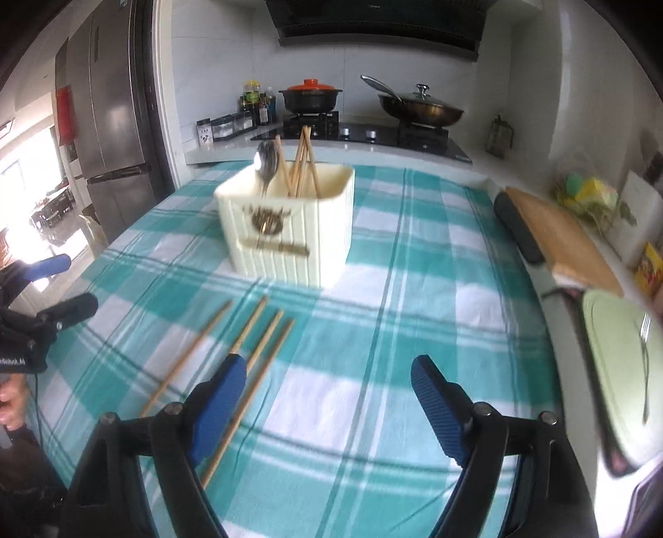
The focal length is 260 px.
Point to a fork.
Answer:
(645, 364)

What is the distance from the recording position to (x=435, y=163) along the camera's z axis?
596 mm

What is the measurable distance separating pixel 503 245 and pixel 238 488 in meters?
0.56

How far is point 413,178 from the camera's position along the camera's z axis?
2.030ft

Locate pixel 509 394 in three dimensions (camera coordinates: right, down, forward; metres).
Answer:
(0.203, 0.120, 0.212)

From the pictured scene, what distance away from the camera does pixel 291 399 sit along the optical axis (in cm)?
22.6

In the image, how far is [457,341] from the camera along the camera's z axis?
268 mm

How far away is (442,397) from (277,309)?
25.0 centimetres

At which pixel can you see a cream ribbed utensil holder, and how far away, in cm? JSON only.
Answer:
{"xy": [290, 240], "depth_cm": 28.8}

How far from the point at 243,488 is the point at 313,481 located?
0.06 m

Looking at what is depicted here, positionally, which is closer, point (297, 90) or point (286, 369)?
point (286, 369)

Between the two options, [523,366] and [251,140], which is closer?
[523,366]

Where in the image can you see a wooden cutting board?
(572,240)

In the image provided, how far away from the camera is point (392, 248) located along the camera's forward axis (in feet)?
1.28

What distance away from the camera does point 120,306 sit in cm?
30.4

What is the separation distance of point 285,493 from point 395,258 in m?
0.34

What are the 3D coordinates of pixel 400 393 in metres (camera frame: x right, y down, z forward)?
(0.071, 0.106, 0.229)

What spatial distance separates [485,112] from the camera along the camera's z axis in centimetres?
79.7

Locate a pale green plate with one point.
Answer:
(613, 373)

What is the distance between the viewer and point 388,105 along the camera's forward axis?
0.71 metres
